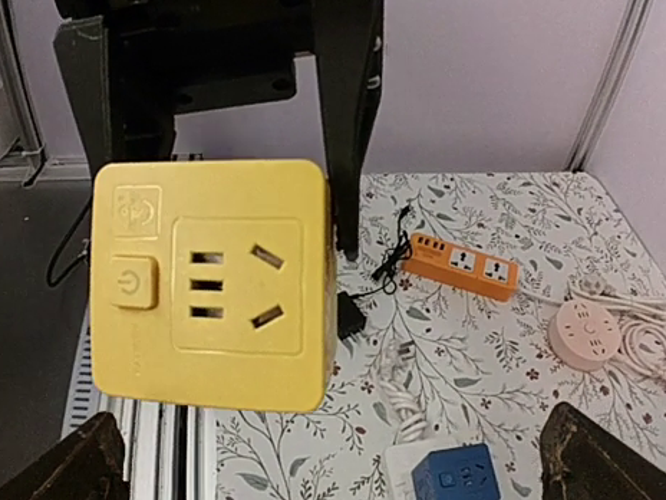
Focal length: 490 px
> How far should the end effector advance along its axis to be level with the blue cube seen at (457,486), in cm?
15.5
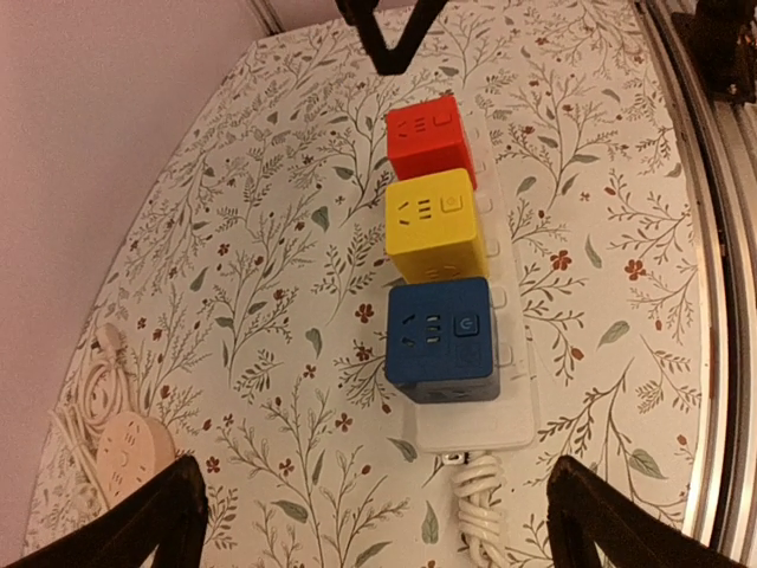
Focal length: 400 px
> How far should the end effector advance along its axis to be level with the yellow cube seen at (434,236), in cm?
17.1
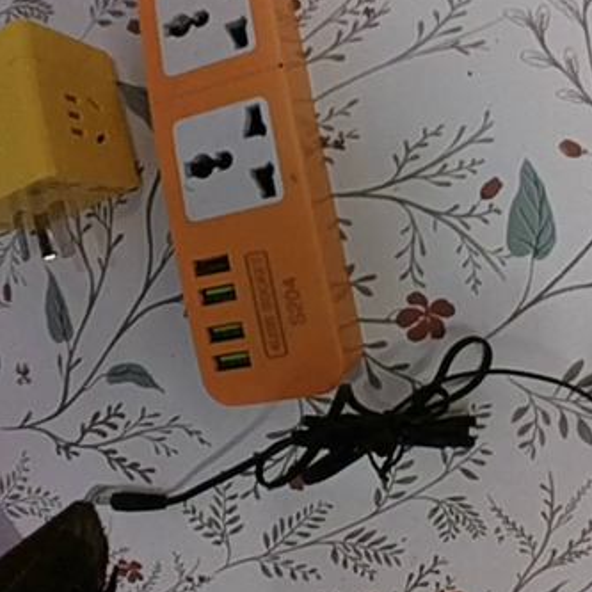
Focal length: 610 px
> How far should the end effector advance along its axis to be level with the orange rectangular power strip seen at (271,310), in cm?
9.6
